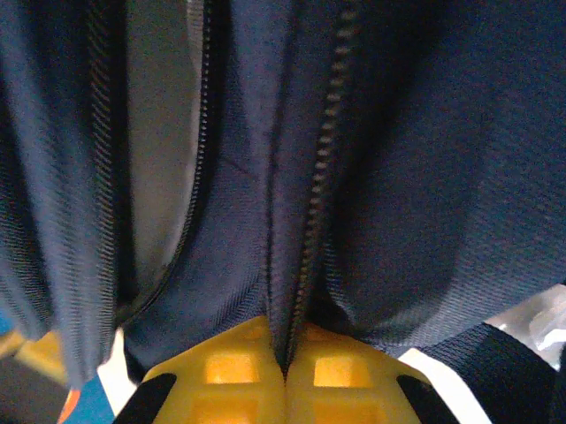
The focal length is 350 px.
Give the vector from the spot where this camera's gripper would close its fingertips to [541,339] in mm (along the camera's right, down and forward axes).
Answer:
(79, 6, 13)

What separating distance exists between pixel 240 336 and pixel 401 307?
0.119 feet

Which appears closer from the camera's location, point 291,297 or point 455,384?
point 291,297

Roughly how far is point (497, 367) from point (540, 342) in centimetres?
2.7

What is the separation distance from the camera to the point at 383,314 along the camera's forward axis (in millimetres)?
75

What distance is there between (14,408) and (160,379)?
0.619 feet

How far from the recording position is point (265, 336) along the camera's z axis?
0.264 ft

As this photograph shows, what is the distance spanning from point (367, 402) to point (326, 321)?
0.03 meters

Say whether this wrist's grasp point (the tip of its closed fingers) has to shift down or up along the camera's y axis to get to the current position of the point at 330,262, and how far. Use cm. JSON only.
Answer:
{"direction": "up", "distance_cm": 2.2}

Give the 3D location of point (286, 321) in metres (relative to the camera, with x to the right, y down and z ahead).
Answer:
(0.001, 0.025, 0.078)

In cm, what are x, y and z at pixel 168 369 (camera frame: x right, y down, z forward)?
(-2.1, 3.0, 6.5)

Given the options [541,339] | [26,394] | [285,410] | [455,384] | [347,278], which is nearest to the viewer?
[285,410]

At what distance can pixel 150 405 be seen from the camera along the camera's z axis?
0.179ft

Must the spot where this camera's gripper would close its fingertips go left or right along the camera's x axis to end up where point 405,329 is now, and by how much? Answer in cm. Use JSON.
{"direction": "right", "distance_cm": 2.6}

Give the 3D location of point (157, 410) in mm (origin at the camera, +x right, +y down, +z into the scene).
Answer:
(-19, 31, 54)

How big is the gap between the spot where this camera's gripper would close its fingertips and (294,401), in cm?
3.7

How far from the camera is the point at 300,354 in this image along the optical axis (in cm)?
7.2

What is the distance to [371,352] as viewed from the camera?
7.2 centimetres

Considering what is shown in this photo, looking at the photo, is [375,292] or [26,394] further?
[26,394]

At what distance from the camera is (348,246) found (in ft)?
0.25

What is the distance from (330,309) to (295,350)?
14 millimetres

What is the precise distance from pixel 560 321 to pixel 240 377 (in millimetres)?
95

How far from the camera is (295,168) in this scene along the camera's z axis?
0.07m

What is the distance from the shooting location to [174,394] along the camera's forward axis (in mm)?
58

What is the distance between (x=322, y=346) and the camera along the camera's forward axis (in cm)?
7.4

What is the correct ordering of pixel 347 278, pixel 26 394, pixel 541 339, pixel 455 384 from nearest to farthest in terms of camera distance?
pixel 347 278 < pixel 541 339 < pixel 455 384 < pixel 26 394
